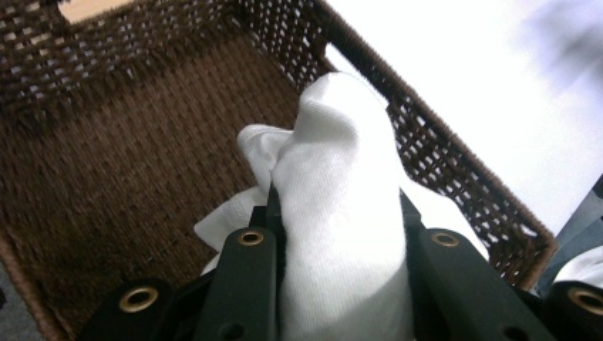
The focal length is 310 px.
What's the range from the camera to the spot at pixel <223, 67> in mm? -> 343
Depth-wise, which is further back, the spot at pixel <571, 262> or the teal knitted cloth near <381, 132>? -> Can't see any teal knitted cloth
